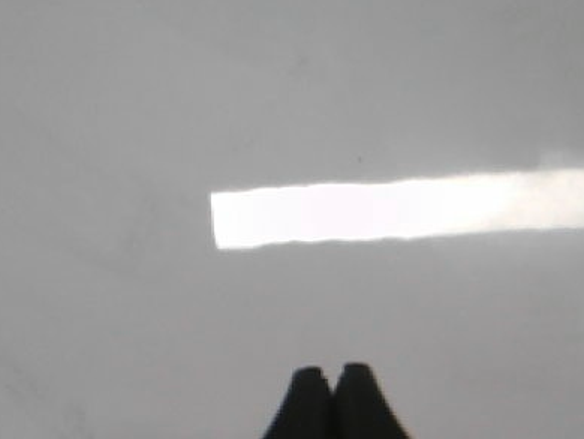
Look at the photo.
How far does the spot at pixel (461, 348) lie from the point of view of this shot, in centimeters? 20.8
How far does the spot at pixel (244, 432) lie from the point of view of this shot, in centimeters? 20.3
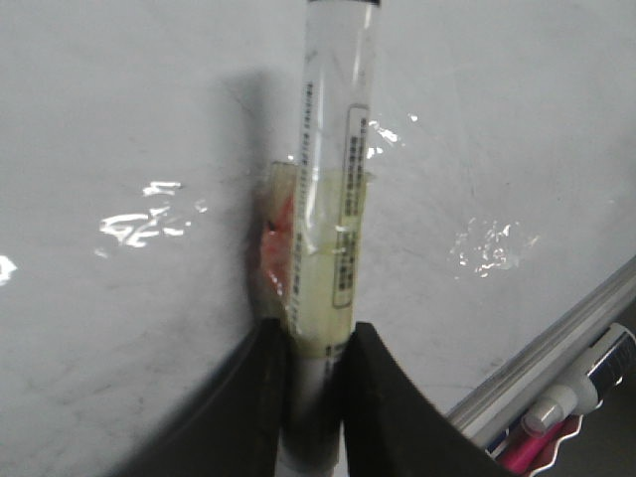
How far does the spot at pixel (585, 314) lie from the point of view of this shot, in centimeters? 24.5
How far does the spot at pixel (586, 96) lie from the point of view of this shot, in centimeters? 24.7
